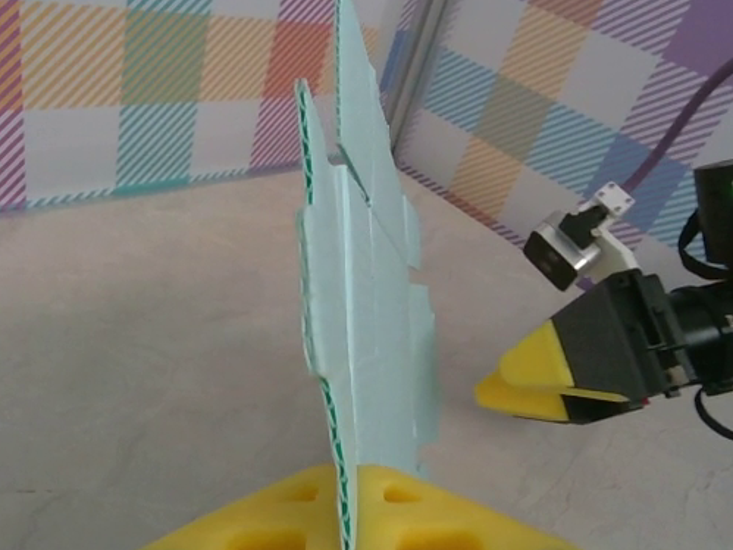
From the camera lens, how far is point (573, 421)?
1.269ft

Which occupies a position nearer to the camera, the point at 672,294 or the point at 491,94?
the point at 672,294

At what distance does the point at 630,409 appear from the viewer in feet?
1.136

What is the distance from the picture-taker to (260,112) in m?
0.673

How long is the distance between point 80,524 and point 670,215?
0.658 m

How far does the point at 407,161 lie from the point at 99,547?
2.323ft

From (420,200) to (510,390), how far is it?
0.402m

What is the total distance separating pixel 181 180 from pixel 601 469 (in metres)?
0.503

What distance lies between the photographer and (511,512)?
0.387 meters

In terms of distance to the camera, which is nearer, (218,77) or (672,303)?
(672,303)

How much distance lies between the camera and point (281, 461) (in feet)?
1.195

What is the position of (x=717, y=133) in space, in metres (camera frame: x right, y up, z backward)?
(0.374, 0.151, -0.625)

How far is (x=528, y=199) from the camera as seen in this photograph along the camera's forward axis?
78.0 centimetres

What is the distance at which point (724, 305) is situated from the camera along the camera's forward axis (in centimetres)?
33.5

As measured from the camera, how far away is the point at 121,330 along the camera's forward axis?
41.2cm

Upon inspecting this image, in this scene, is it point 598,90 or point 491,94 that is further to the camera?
point 491,94

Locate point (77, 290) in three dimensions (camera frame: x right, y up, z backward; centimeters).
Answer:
(-22.1, -1.2, -43.0)
